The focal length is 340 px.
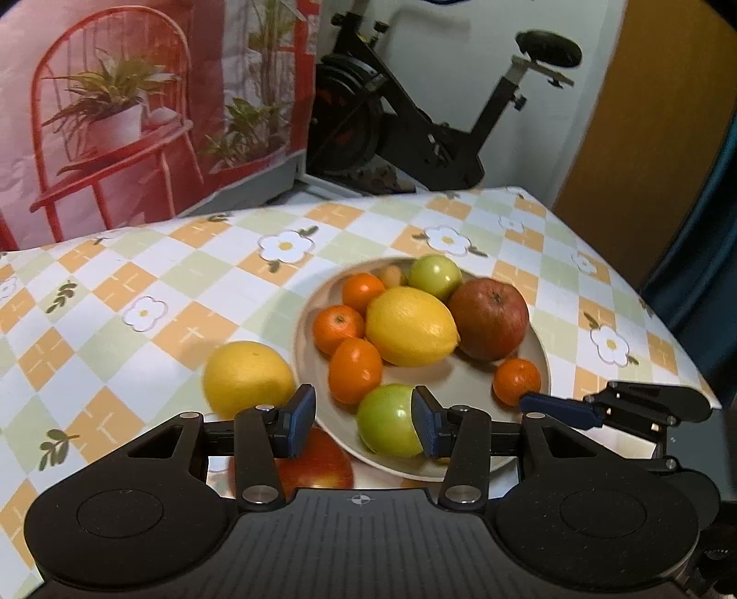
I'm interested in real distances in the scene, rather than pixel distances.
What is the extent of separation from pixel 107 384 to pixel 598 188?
0.92 m

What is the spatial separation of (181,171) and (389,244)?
2.310ft

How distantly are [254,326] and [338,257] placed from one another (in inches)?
4.54

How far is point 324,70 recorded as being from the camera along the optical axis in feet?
3.36

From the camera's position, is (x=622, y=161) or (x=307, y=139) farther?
(x=307, y=139)

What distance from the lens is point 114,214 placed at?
0.63 m

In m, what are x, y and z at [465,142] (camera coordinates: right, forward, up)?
(0.341, 0.997, 0.553)

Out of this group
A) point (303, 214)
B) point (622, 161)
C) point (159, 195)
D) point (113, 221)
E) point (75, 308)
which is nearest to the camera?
point (75, 308)

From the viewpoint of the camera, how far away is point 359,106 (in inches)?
41.81

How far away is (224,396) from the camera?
0.18 metres

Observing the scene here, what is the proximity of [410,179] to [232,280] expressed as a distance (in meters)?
1.24

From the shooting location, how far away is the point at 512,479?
0.20 meters

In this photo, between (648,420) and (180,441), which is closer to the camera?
(180,441)

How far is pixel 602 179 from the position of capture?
1.979ft

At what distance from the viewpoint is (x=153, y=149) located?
64.8cm

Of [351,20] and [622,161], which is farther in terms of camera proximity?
[351,20]

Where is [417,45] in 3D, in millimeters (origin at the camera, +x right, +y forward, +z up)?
(224, 1060, 1061)

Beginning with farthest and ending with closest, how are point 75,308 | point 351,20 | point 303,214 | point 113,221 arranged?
point 351,20, point 113,221, point 303,214, point 75,308

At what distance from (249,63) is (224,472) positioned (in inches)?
39.36

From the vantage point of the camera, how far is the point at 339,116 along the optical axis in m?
1.12

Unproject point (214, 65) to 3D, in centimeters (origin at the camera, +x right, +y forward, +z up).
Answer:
(-37.5, 65.9, 63.1)

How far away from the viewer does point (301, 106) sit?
1.03m

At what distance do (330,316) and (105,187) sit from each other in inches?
27.76
